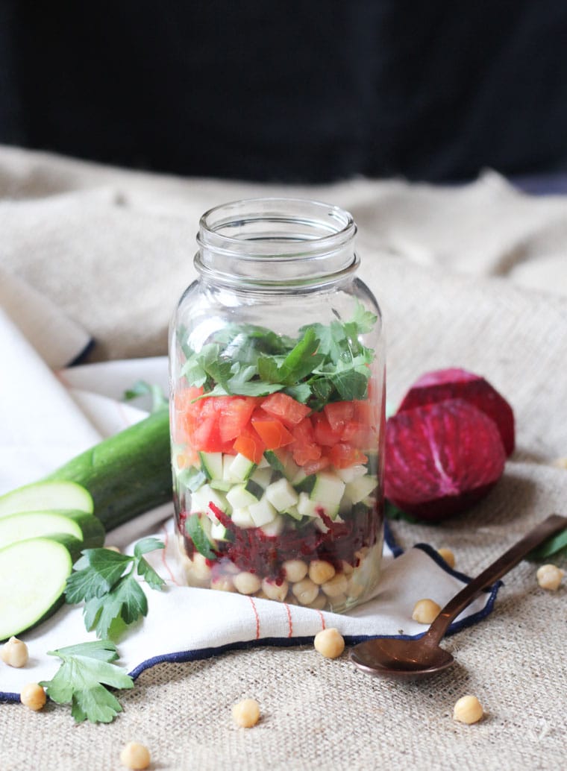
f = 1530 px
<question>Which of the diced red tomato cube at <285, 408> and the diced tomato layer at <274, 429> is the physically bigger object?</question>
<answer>The bigger one is the diced tomato layer.</answer>
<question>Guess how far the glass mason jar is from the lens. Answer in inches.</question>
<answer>Around 25.6 inches.</answer>
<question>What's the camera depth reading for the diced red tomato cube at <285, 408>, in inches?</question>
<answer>The diced red tomato cube at <285, 408> sits about 25.6 inches away.</answer>
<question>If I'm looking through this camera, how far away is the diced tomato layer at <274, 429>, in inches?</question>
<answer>25.6 inches or so.</answer>
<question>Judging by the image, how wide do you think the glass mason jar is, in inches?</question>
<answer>The glass mason jar: about 3.6 inches.</answer>
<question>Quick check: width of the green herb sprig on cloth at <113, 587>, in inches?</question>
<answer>Looks like 1.9 inches.</answer>
